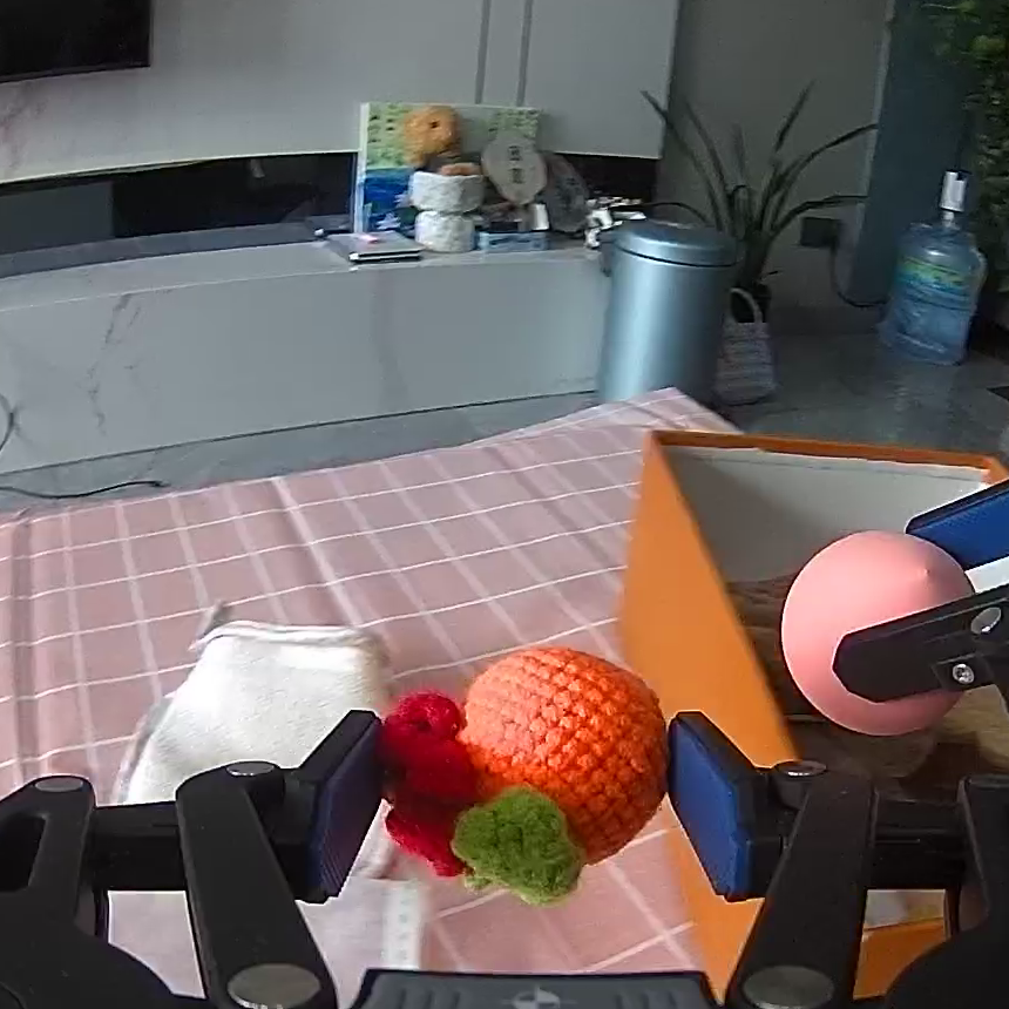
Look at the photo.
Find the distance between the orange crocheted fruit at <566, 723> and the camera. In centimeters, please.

13.7

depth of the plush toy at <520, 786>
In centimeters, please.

13.6

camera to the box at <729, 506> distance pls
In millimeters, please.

455

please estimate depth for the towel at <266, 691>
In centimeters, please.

37.8

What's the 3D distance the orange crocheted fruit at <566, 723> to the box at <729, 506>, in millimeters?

335

